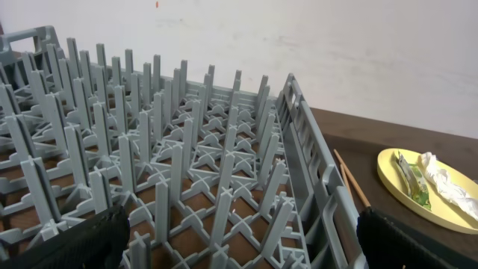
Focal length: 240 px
Operator: Which side would I find the plate seen at (445,215) on relative to my fingers, left or right? Tell me briefly.
Robot: Hmm, right.
Operator: how far ahead along the gripper direction is the plate seen at (445,215)
Tell me briefly.
Robot: Roughly 201 millimeters ahead of the tips.
